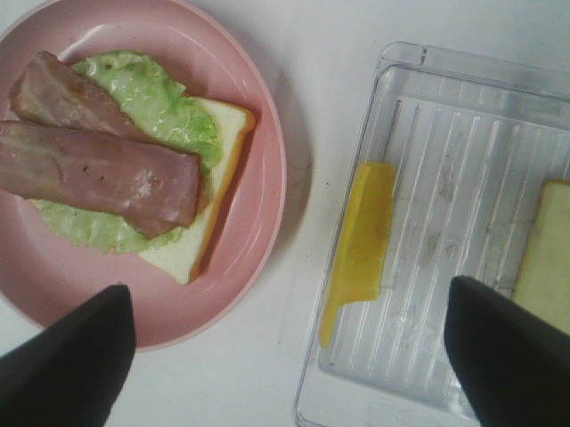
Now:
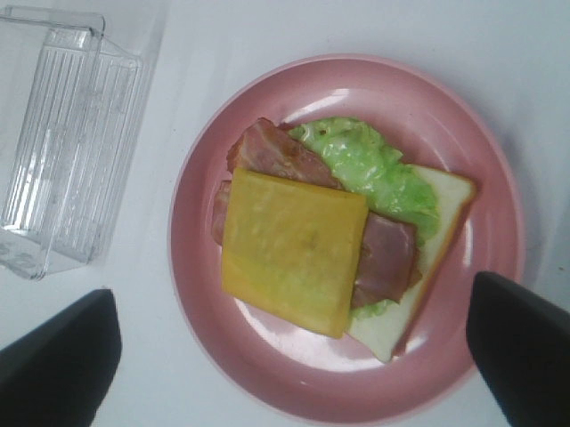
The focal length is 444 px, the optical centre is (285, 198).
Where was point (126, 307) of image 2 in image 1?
out of view
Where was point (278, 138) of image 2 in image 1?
[62, 73]
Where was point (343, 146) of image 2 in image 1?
[129, 80]
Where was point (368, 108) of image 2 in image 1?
[157, 42]
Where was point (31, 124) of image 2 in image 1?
out of view
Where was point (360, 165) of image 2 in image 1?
[147, 98]
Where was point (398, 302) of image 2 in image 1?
[188, 227]
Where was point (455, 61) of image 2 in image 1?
out of view
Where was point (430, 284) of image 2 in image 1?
[222, 208]
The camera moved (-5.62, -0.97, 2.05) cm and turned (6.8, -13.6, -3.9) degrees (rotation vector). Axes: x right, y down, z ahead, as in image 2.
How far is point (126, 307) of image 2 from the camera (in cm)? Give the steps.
In image 1: out of view, so can't triangulate
Depth by eye ≈ 34.9 cm
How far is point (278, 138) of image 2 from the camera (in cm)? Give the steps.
In image 1: (62, 73)
Lens distortion: small
Corrected for the turn = (62, 73) rotated by (-6.8, 13.6, 3.9) degrees = (192, 126)
Disparity in x = 192 - 278 = -86 px
Pixels from centre = 192 - 285 = -93 px
Depth = (focal length * move right - pixels from centre * move ahead) / disparity = (444 * (-5.62) - (-93) * 2.05) / (-86) = (-2495.28 - (-190.65)) / (-86) = -2304.63 / (-86) = 26.8 cm
